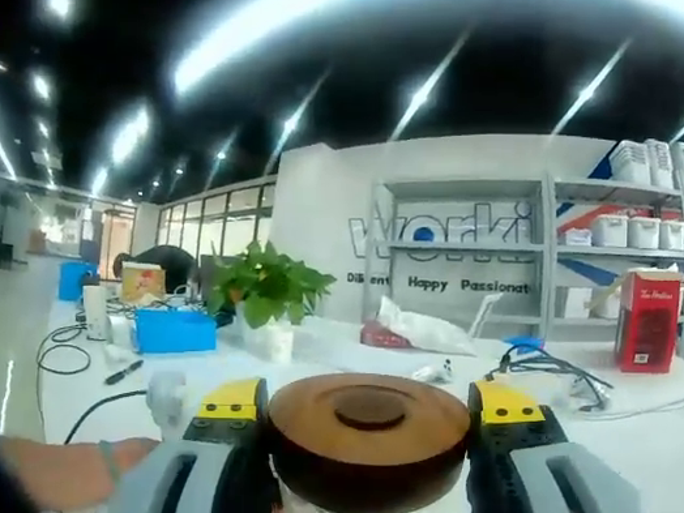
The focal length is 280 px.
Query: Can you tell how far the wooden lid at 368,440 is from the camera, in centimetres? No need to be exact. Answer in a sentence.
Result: Looking through the camera, the wooden lid at 368,440 is about 7cm away.
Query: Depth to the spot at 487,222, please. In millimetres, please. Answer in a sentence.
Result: Relative to the camera, the spot at 487,222 sits at a depth of 2478mm.
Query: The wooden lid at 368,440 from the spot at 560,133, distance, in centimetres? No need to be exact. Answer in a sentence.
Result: The Euclidean distance from the wooden lid at 368,440 to the spot at 560,133 measures 341cm.
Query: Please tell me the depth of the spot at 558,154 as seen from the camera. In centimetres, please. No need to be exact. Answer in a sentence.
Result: The distance from the camera to the spot at 558,154 is 207cm.
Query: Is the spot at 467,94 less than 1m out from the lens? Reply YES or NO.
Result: NO
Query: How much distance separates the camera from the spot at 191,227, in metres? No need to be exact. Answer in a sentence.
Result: The estimated depth of the spot at 191,227 from the camera is 5.60m.
